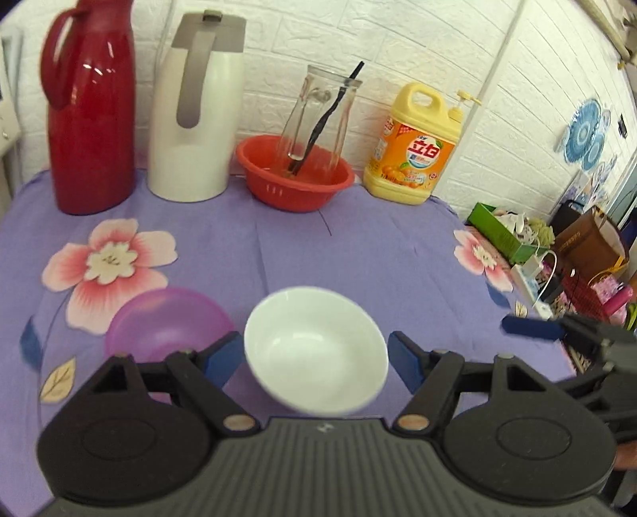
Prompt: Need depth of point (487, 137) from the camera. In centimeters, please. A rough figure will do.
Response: approx. 67 centimeters

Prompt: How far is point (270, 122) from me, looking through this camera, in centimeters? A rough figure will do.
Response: approx. 49 centimeters

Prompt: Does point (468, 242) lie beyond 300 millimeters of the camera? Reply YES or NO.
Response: YES

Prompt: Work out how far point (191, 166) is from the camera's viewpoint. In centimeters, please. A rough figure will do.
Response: approx. 34 centimeters

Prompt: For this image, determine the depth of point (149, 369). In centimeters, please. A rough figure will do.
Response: approx. 8 centimeters

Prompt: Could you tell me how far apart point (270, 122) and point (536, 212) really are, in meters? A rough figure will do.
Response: approx. 1.16 meters

